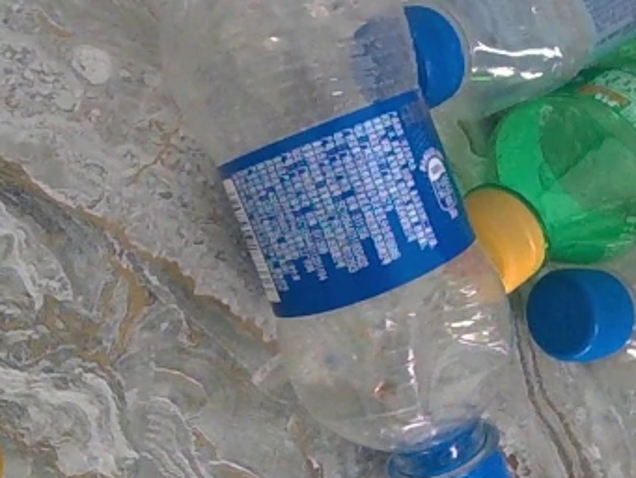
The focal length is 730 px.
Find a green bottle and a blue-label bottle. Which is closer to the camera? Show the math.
Green bottle: at (603, 146), depth ≈ 23.0 cm
Blue-label bottle: at (351, 267), depth ≈ 16.8 cm
Comparison: 16.8 < 23.0
Closer to the camera: blue-label bottle
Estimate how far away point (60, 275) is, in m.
0.177
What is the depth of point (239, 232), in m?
0.208
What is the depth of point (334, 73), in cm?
16.6
